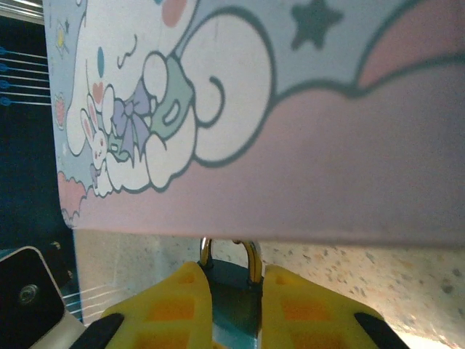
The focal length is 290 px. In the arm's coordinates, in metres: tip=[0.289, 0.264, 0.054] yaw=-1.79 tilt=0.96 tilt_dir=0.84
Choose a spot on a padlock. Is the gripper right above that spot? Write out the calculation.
Padlock: pixel (236, 285)
Going straight down, the gripper lands at: (318, 255)
Offset right in the picture ~ 0.008 m (measured in the arm's xy plane; from this camera angle, the point appears left of the landing spot)
Offset up in the picture ~ 0.003 m
Picture right, in the arm's axes = (cos(yaw), sin(yaw)) = (cos(-1.79), sin(-1.79)) = (-0.217, -0.976)
Picture up, in the arm's axes = (-sin(yaw), cos(yaw)) = (0.976, -0.217)
Move = offset right * picture right + offset up * picture up = 0.008 * (-0.217, -0.976) + 0.003 * (0.976, -0.217) = (0.001, -0.008) m
Goal = tip + move = (0.289, 0.264) + (0.001, -0.008) = (0.290, 0.256) m
Length of the move = sqrt(0.001**2 + (-0.008)**2) = 0.008 m
Lined up (within 0.02 m)? 0.008 < 0.02, so yes
